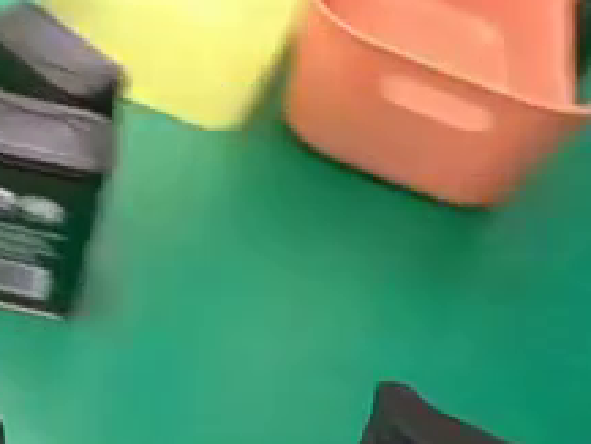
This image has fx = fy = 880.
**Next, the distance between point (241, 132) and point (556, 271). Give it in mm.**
172

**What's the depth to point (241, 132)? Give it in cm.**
46.9

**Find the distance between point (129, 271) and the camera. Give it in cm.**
37.9

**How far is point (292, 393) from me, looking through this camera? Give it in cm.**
36.7

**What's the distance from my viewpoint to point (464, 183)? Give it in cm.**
45.8

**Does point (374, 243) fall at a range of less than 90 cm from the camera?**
Yes

